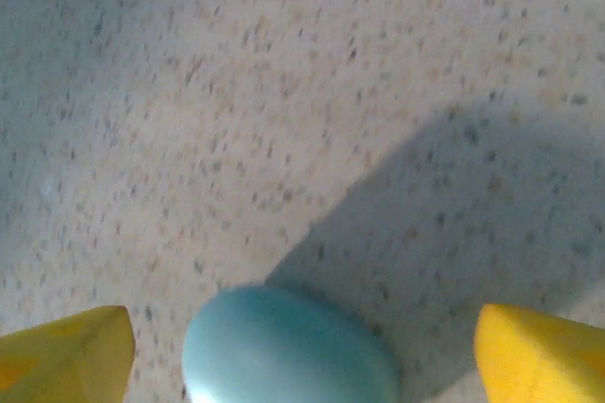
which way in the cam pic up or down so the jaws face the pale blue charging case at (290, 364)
down
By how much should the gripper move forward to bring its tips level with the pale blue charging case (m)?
0.01
